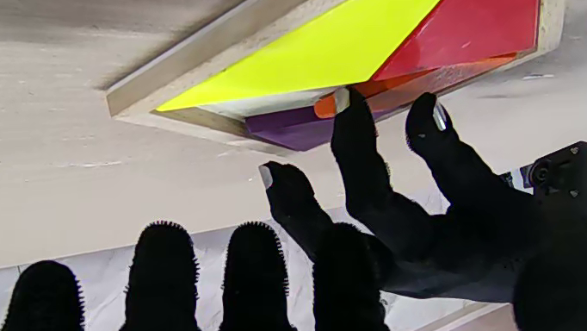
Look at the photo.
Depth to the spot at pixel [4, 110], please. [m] 0.170 m.
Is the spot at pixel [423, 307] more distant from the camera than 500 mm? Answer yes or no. Yes.
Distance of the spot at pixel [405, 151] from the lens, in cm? 48.2 cm.
